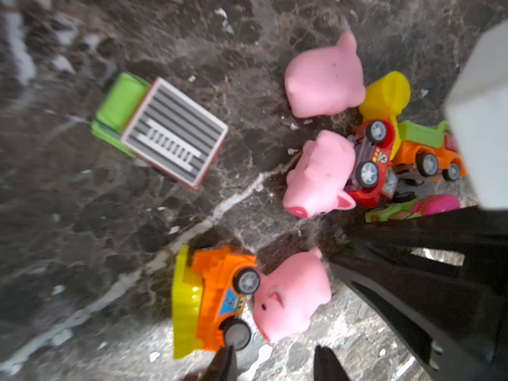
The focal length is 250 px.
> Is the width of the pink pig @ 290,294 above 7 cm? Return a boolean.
false
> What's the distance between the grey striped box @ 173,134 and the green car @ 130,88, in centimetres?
Just about 2.3 cm.
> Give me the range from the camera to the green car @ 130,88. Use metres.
The depth is 0.093 m.
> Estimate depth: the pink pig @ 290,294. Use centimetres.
About 12.3 cm from the camera.
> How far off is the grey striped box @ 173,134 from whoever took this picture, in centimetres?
Its depth is about 9.2 cm.
